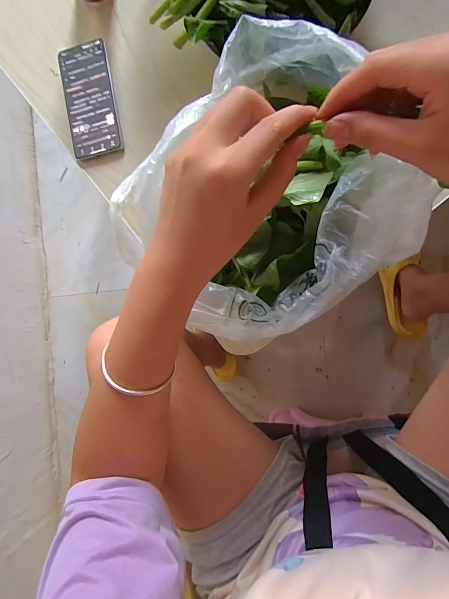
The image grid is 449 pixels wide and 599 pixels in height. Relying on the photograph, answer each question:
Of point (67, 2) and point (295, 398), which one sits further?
point (295, 398)

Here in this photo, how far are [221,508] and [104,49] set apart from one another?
638 mm

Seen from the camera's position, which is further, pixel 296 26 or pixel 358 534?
pixel 358 534

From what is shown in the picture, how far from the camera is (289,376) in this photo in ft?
2.72

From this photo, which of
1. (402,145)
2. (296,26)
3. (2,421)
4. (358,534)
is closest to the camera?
(402,145)

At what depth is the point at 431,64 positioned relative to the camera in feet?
0.53

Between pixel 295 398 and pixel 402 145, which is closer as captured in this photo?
pixel 402 145

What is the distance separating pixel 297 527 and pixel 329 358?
495 mm

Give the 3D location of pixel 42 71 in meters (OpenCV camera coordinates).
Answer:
(-0.275, -0.345, 0.492)

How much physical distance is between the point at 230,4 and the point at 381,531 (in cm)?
57.5

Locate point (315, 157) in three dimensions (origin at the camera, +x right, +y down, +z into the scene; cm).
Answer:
(9.1, -14.1, 32.5)

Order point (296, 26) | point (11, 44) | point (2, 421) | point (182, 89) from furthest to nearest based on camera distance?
point (2, 421) > point (11, 44) > point (182, 89) > point (296, 26)

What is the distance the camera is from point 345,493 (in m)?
0.39

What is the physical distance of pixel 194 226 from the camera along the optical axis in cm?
20.8

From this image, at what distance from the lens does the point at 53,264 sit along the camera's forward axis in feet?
3.11

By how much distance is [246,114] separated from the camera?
198mm

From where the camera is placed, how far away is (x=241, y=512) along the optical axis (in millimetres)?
393

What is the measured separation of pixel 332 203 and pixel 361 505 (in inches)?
13.37

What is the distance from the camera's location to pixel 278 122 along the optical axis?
19.7 centimetres

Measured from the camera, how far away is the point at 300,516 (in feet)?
1.27

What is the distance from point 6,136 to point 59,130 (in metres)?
0.59

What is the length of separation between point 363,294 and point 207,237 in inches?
27.33

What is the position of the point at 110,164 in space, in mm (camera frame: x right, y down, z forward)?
(-164, -195, 470)
